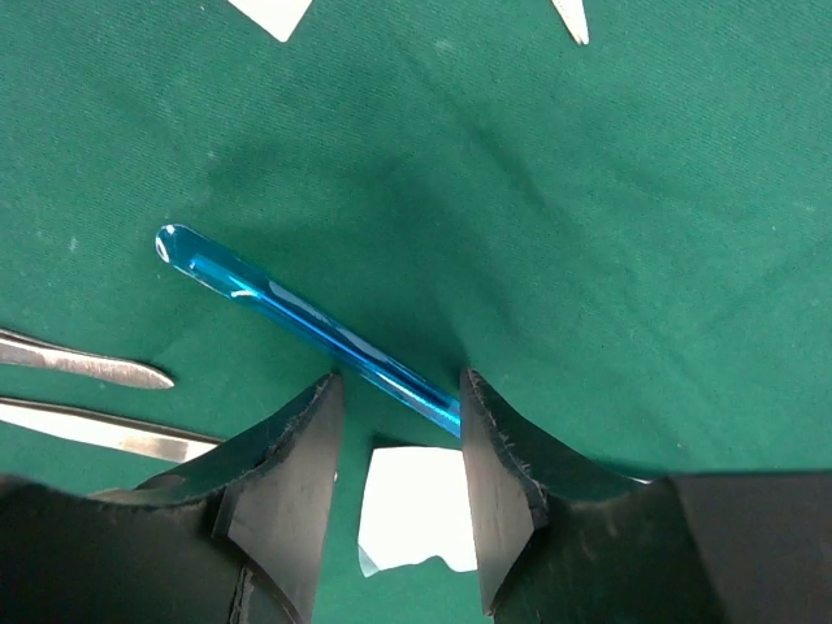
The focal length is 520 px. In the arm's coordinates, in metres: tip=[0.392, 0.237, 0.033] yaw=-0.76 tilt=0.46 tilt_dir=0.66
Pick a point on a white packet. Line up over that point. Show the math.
White packet: pixel (410, 507)
Spot straight below the gripper: (400, 381)
Offset right in the picture: about 0.002 m
Offset up in the picture: about -0.051 m
Picture right, in the arm's axes = (cos(yaw), sin(yaw)) = (cos(-0.76), sin(-0.76)) = (0.725, -0.689)
Picture up, in the arm's axes = (-sin(yaw), cos(yaw)) = (0.689, 0.725)
Move = offset right * picture right + offset up * picture up = 0.002 * (0.725, -0.689) + (-0.051) * (0.689, 0.725) = (-0.034, -0.038) m
Target = tip + move = (0.392, 0.237) + (-0.034, -0.038) = (0.358, 0.199) m
Distance to move = sqrt((-0.034)^2 + (-0.038)^2) = 0.051 m
Already lined up (within 0.02 m)? 0.051 >= 0.02, so no
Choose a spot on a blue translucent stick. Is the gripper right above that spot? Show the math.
Blue translucent stick: pixel (299, 319)
Spot straight below the gripper: (400, 381)
Offset right in the picture: about -0.026 m
Offset up in the picture: about 0.022 m
Picture right, in the arm's axes = (cos(yaw), sin(yaw)) = (cos(-0.76), sin(-0.76)) = (0.725, -0.689)
Picture up, in the arm's axes = (-sin(yaw), cos(yaw)) = (0.689, 0.725)
Move = offset right * picture right + offset up * picture up = -0.026 * (0.725, -0.689) + 0.022 * (0.689, 0.725) = (-0.004, 0.034) m
Target = tip + move = (0.392, 0.237) + (-0.004, 0.034) = (0.388, 0.271) m
Distance to move = sqrt((-0.004)^2 + 0.034^2) = 0.034 m
Lined up (within 0.02 m)? 0.034 >= 0.02, so no
